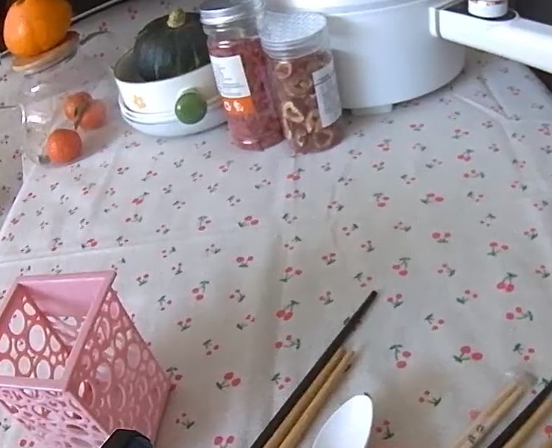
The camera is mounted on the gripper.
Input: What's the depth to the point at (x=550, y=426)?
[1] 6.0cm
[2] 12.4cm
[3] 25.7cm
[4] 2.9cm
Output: [3]
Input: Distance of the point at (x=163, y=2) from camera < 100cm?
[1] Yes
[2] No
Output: [1]
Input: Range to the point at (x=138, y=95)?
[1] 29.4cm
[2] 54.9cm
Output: [2]
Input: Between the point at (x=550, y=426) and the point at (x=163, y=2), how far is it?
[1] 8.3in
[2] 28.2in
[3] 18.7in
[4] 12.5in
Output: [2]
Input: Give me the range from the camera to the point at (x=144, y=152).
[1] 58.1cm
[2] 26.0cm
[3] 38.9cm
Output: [1]
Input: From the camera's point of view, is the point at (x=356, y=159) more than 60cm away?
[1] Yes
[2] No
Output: [2]
